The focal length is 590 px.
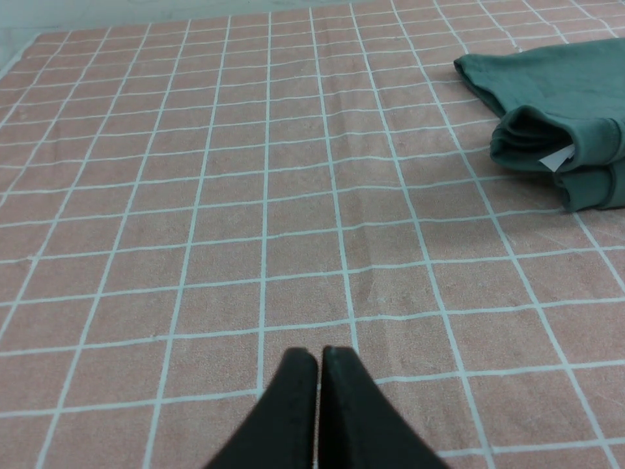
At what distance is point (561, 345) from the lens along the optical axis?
289 mm

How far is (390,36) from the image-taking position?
2.143ft

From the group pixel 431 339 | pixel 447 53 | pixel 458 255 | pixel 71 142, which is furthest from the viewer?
pixel 447 53

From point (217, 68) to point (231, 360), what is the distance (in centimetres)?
40.7

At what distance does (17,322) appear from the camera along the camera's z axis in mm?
332

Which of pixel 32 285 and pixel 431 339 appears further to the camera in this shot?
pixel 32 285

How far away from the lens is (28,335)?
323 millimetres

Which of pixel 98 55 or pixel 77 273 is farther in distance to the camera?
pixel 98 55

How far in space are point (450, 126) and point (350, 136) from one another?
0.263 feet

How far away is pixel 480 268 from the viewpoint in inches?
13.29

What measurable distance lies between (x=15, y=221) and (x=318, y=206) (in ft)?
0.700

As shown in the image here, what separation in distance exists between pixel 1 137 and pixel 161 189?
0.193 meters

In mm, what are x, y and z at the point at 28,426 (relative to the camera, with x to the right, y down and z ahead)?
(-133, 90, 275)

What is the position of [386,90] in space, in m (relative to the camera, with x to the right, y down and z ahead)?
(0.068, -0.132, 0.541)

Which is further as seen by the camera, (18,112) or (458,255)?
(18,112)

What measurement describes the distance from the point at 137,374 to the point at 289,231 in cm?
13.4

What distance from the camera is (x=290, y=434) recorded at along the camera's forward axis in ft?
0.268

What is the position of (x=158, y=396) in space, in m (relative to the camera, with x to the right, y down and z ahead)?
(-0.074, 0.078, 0.283)

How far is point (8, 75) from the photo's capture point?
0.645 metres

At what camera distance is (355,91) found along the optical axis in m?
0.544

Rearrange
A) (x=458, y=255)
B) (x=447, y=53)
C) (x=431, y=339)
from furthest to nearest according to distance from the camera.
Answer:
(x=447, y=53), (x=458, y=255), (x=431, y=339)

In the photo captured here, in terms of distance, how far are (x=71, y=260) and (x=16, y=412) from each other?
0.377 feet

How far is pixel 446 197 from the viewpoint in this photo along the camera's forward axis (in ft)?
1.302
